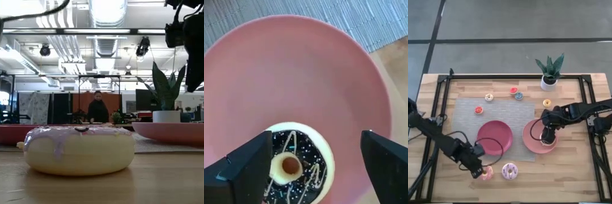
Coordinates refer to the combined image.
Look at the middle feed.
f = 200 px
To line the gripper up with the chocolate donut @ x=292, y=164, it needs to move 2.0 cm left.
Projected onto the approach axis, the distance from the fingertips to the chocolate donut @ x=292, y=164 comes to 5.7 cm.
